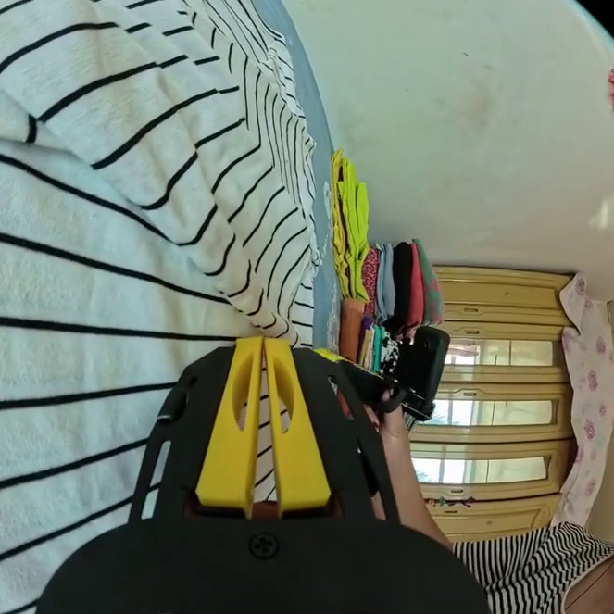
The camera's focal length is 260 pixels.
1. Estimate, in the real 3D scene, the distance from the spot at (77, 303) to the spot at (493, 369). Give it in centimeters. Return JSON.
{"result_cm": 306.0}
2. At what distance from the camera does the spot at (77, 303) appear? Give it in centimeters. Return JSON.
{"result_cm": 10.3}
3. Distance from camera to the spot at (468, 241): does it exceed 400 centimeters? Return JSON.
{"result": false}
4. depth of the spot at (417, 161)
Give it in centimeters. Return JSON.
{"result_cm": 137.6}
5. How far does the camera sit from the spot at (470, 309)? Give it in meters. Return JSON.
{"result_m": 2.413}
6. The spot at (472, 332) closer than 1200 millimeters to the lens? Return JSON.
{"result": false}
